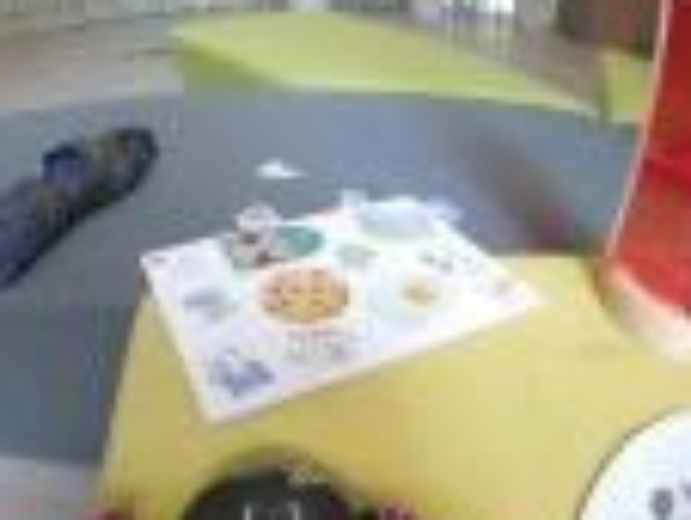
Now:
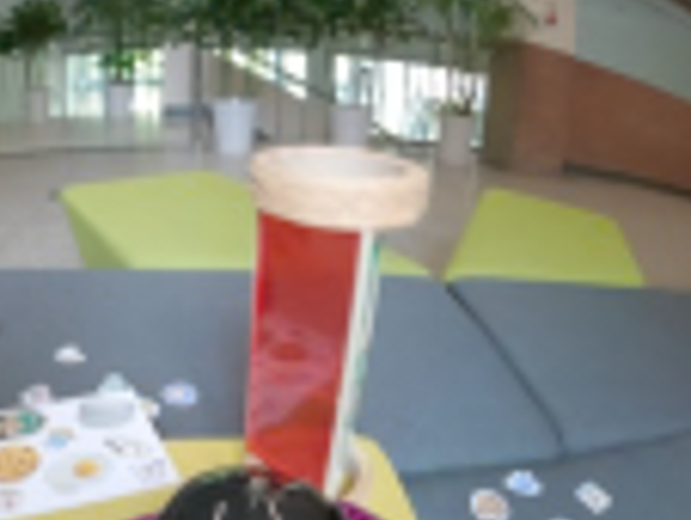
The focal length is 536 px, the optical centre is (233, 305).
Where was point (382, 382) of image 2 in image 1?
hidden
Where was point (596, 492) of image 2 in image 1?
out of view
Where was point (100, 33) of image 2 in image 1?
out of view
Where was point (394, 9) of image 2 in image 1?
out of view
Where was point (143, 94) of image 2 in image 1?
out of view
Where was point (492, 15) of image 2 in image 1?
out of view
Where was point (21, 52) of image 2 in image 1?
out of view
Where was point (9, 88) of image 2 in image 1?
out of view
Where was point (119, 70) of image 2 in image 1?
out of view
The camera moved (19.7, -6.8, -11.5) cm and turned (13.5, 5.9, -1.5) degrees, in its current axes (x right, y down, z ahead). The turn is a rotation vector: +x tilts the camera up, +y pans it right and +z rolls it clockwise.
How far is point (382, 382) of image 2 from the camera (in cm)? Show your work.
In image 1: hidden, so can't triangulate
Depth ≈ 62.9 cm
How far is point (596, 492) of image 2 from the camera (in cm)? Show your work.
In image 1: out of view, so can't triangulate
Depth ≈ 42.2 cm
